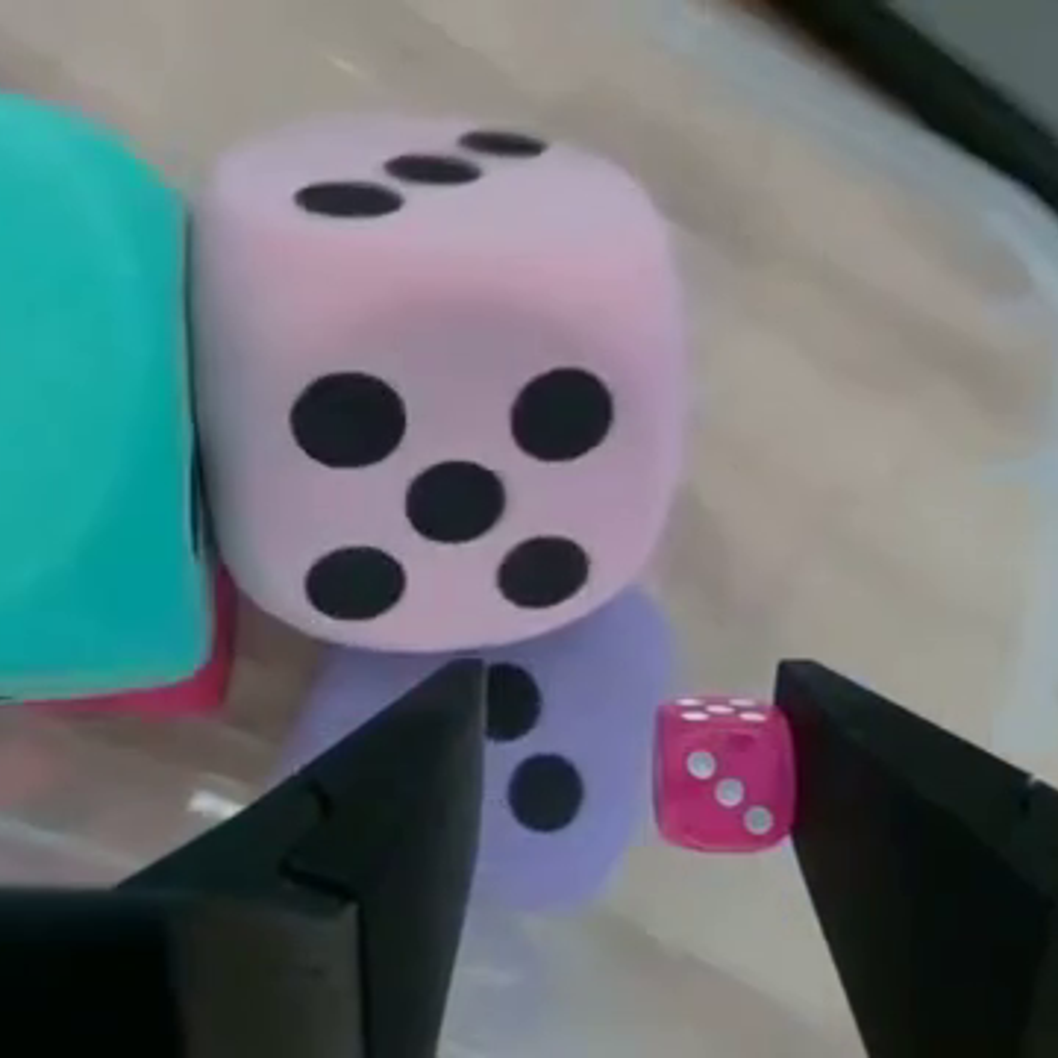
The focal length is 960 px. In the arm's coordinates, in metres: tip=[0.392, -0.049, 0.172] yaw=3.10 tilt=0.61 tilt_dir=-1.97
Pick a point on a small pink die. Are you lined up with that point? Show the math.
Small pink die: pixel (718, 771)
Spot straight below the gripper: (634, 693)
Offset right in the image: about 0.005 m
Offset up in the image: about -0.008 m
Image right, in the arm's axes = (cos(yaw), sin(yaw)) = (cos(3.10), sin(3.10)) = (-0.999, 0.042)
Image up, in the arm's axes = (-sin(yaw), cos(yaw)) = (-0.042, -0.999)
Move = offset right * image right + offset up * image up = 0.005 * (-0.999, 0.042) + (-0.008) * (-0.042, -0.999) = (-0.005, 0.008) m
Goal = tip + move = (0.392, -0.049) + (-0.005, 0.008) = (0.387, -0.041) m
Distance to move = sqrt((-0.005)^2 + 0.008^2) = 0.009 m
Lined up (within 0.02 m)? 0.009 < 0.02, so yes
